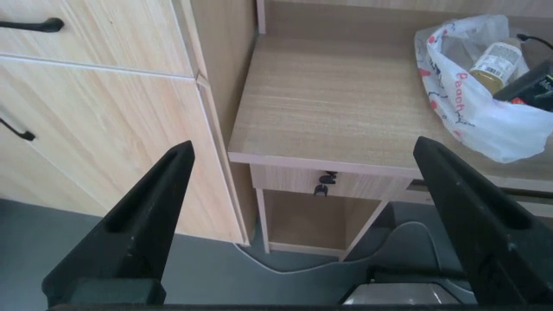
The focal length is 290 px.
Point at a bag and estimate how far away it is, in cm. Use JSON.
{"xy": [504, 129], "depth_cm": 40.9}
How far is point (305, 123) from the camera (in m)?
0.50
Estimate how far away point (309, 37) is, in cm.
63.9
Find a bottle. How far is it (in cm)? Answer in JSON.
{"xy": [492, 70], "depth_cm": 49.3}
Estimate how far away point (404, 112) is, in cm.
51.9
